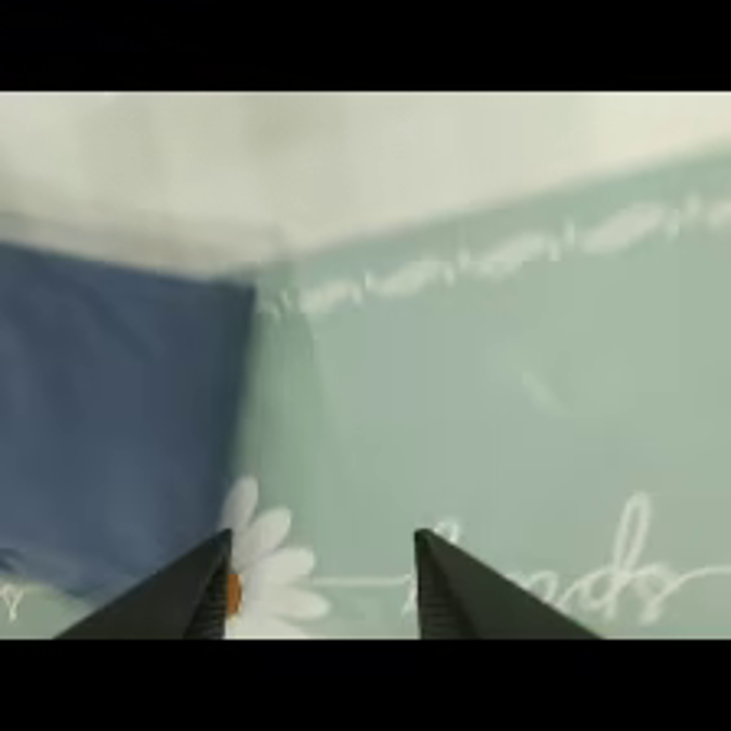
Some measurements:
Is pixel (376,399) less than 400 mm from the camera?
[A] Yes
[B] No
A
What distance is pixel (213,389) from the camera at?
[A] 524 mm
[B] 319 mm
B
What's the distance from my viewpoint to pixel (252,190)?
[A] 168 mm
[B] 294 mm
B
